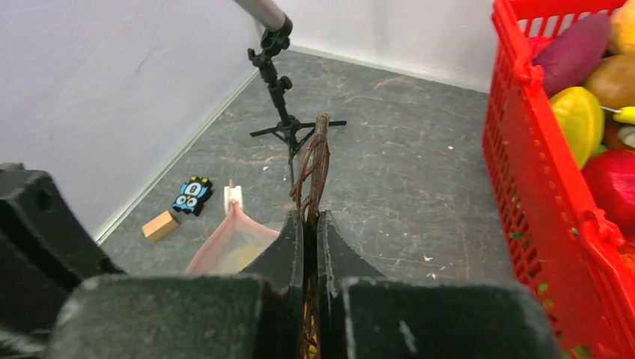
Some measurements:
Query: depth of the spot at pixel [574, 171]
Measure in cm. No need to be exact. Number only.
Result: 23
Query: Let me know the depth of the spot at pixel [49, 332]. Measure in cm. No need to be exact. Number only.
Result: 9
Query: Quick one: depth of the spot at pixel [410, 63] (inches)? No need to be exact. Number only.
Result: 26
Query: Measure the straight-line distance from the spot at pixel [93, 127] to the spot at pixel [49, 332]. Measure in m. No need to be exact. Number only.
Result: 0.59
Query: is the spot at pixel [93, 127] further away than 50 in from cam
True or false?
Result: False.
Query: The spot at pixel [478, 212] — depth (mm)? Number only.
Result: 472
